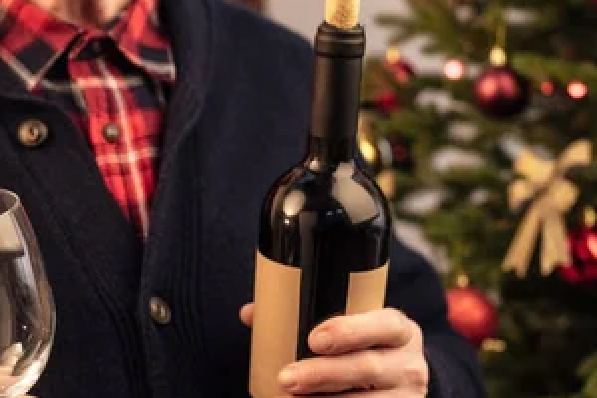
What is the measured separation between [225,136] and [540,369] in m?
0.79

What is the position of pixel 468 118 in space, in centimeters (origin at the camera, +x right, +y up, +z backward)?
(25, 12, -173)

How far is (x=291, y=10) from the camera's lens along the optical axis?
2.58m

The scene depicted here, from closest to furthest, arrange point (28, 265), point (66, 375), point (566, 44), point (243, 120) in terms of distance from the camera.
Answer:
point (28, 265)
point (66, 375)
point (243, 120)
point (566, 44)

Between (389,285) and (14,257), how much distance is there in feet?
1.64

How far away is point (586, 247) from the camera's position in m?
1.47

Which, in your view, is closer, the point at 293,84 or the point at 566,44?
the point at 293,84

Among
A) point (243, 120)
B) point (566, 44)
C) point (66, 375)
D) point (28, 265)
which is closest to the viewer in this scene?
point (28, 265)

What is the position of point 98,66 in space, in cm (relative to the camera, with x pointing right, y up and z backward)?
(-18, 12, -103)

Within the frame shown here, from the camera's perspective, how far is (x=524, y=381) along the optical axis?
1705 mm

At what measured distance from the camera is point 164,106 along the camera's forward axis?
105 cm

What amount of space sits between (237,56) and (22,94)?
0.85 ft

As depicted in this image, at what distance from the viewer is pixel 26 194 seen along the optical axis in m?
0.94

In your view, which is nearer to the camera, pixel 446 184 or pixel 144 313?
pixel 144 313

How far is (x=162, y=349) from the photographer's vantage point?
0.92 m

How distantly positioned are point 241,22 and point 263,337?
45 centimetres

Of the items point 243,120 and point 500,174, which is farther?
point 500,174

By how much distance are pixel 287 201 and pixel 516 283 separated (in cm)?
93

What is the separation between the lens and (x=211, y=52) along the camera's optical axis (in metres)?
1.08

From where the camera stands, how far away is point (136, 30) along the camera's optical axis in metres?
1.05

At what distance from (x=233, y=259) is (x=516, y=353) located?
0.80 metres

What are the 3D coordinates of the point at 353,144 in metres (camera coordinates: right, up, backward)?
(0.04, 0.04, -0.81)

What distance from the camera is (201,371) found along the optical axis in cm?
95
